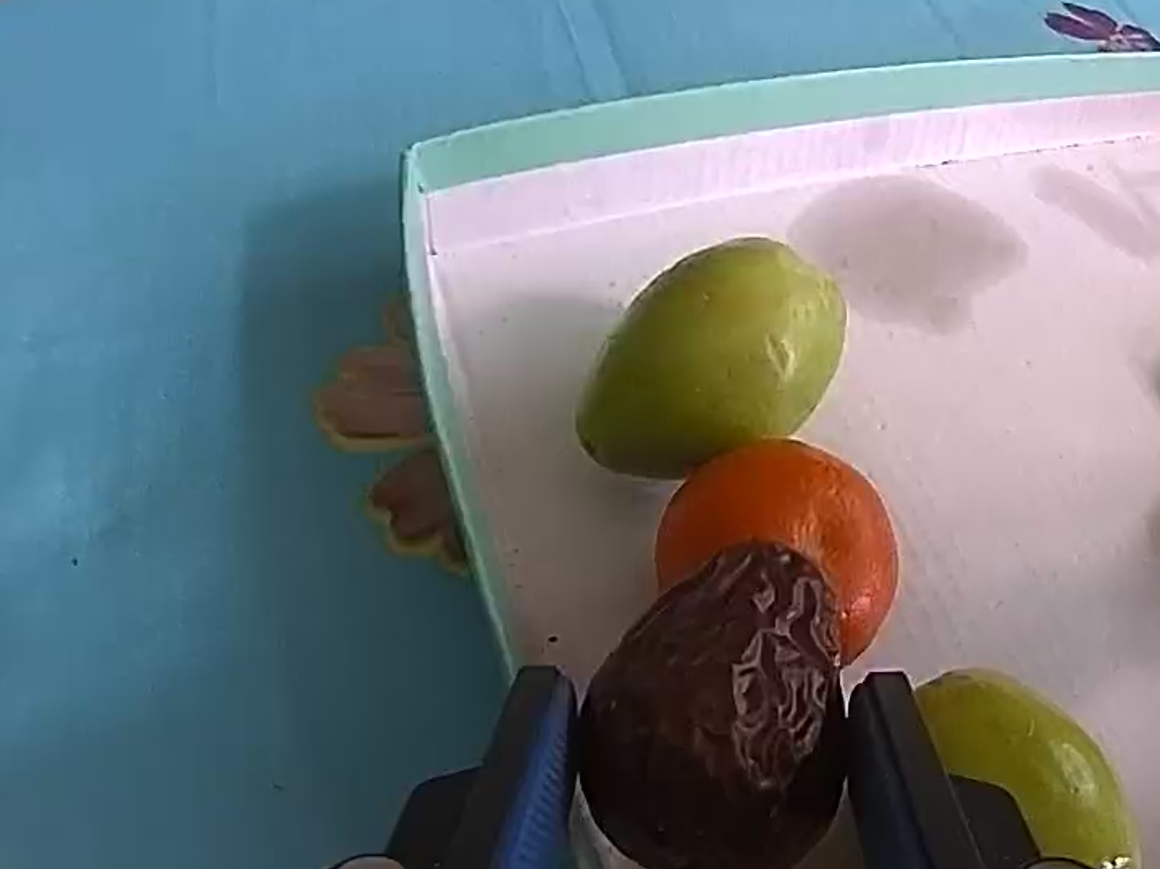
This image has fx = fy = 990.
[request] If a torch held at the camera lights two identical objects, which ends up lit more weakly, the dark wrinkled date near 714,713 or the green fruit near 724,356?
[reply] the green fruit
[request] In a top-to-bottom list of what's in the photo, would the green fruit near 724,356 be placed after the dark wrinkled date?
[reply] no
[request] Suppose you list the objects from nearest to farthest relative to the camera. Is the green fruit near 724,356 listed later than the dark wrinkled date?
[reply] yes
